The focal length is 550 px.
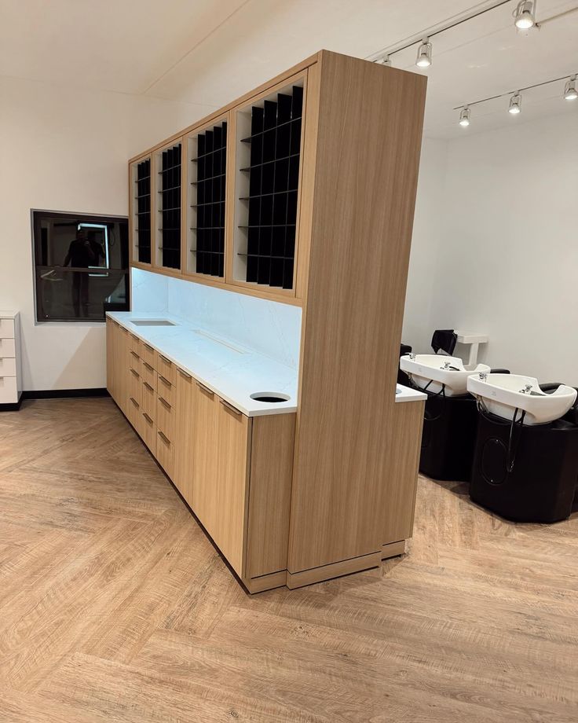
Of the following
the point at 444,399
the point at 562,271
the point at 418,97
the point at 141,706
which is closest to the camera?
the point at 141,706

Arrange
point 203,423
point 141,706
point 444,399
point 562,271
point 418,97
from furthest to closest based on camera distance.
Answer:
point 562,271
point 444,399
point 203,423
point 418,97
point 141,706

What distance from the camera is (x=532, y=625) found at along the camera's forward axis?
2686mm

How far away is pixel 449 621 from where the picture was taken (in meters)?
2.68

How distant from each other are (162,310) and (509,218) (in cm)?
391

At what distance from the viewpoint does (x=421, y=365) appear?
430 centimetres

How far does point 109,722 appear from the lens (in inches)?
78.7

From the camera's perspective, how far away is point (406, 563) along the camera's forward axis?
3.18m

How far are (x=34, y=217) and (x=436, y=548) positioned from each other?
4.85 m

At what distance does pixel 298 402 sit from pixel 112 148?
425 cm

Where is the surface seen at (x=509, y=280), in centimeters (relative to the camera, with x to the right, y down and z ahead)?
(233, -85, 576)

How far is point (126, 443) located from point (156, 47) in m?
3.15

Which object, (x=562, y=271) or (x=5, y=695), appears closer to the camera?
(x=5, y=695)

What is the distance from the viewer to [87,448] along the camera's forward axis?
4.61m

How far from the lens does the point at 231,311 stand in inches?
183

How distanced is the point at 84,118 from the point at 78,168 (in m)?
0.49

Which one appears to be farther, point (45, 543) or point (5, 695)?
point (45, 543)

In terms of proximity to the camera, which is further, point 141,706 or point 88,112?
point 88,112

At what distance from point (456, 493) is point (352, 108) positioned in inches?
116

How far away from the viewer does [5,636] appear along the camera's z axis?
241cm

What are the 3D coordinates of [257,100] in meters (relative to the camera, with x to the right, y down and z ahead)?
(-0.17, -1.42, 2.96)

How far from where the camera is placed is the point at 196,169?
409 cm

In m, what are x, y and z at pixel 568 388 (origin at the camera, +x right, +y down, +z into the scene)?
(1.90, 0.18, 3.72)
